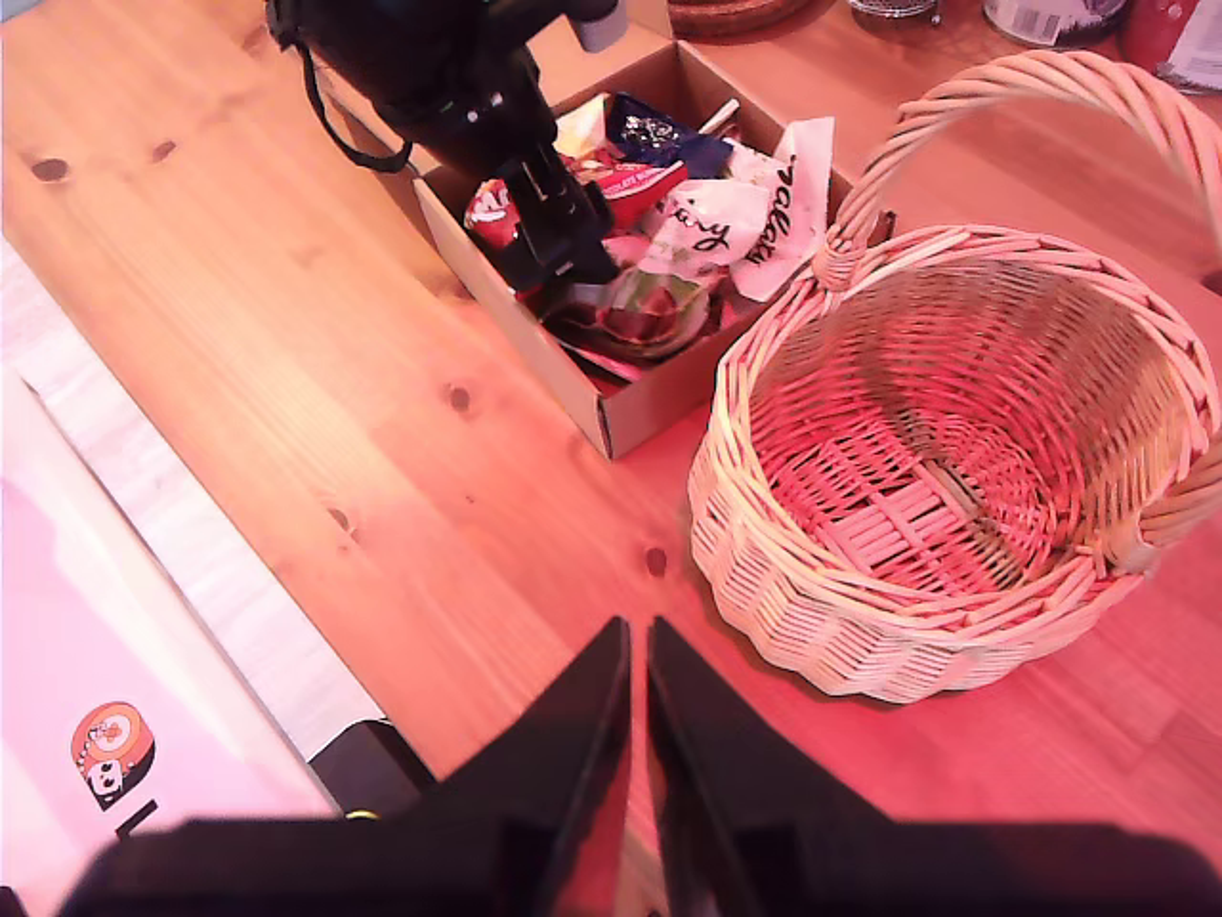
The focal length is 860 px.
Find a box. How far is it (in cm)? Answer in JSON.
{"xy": [663, 71], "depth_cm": 56.9}
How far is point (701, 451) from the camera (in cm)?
37.8
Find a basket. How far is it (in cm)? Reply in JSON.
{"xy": [961, 440], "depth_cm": 46.5}
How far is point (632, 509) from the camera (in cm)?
47.1
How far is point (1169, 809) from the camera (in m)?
0.381
